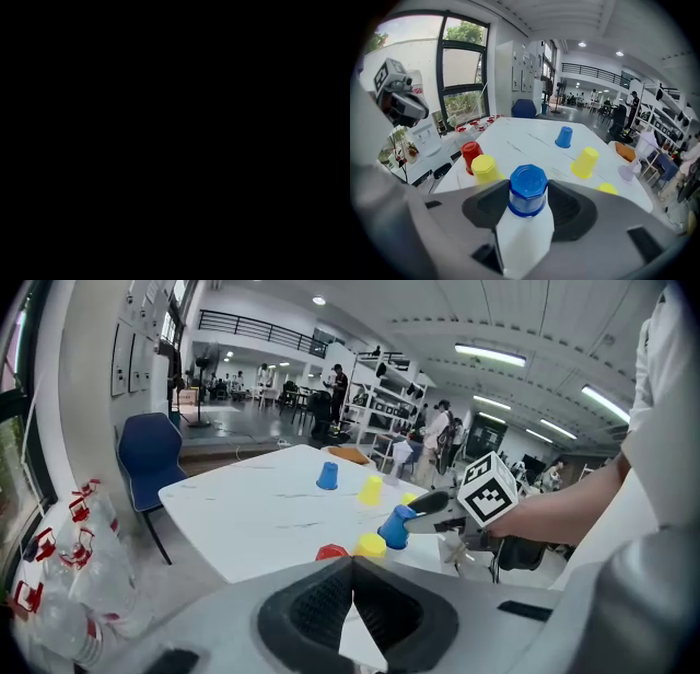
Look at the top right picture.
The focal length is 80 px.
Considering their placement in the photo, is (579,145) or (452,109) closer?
(579,145)

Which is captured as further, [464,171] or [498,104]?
[498,104]

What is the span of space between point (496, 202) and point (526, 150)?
0.778 feet

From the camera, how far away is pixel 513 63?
3.551ft

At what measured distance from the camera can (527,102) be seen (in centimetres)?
139.5

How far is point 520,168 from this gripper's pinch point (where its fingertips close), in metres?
0.01

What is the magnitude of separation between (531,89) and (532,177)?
2.12 metres

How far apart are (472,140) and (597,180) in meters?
1.35

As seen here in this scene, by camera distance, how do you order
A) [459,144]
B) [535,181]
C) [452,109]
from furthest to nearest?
[452,109]
[459,144]
[535,181]

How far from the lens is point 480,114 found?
178.6 cm

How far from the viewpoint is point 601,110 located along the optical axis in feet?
11.86

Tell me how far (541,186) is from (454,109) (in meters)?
1.83

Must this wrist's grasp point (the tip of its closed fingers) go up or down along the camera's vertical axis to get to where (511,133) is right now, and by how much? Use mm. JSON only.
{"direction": "up", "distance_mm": 80}

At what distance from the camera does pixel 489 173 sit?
14.0cm

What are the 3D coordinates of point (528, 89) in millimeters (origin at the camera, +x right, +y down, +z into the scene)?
(12, -1129, 1713)

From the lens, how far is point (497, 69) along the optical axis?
120.6 cm

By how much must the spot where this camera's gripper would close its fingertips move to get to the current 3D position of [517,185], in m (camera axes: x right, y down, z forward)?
(-0.006, 0.007, -0.008)

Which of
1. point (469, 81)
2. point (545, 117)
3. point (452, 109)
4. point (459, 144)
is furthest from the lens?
point (545, 117)

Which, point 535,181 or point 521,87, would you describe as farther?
point 521,87

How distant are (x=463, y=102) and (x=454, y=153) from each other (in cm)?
97.4

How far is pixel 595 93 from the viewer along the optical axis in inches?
138.49

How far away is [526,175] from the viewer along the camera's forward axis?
0.11 metres

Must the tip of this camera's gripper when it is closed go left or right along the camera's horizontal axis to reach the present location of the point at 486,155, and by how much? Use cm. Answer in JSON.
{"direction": "left", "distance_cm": 8.2}

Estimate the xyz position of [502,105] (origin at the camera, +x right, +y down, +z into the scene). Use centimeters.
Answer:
(-49.6, -65.5, 152.7)

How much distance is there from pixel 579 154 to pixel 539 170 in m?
0.28

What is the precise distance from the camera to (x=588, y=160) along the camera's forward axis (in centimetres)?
19.3

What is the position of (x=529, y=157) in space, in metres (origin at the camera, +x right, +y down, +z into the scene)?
(0.004, 0.063, 0.280)
